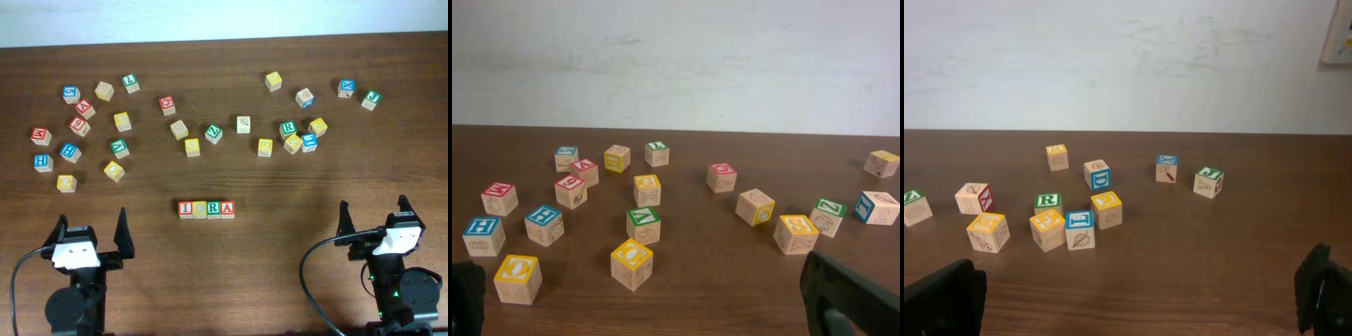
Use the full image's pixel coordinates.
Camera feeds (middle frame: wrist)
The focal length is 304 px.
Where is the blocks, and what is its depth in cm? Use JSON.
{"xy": [632, 264], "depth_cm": 28.0}
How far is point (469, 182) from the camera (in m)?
0.46
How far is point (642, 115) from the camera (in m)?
0.63
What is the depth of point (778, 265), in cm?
32.0
